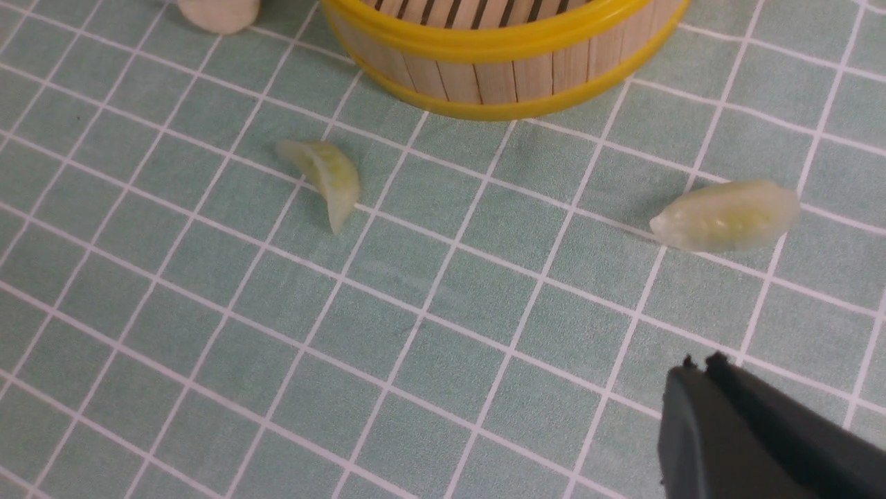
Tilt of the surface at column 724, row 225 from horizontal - 49 deg
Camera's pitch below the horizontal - 69 deg
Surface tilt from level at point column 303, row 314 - 0 deg
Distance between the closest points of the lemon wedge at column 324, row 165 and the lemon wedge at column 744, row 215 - 15.0 cm
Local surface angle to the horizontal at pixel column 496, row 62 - 90 deg
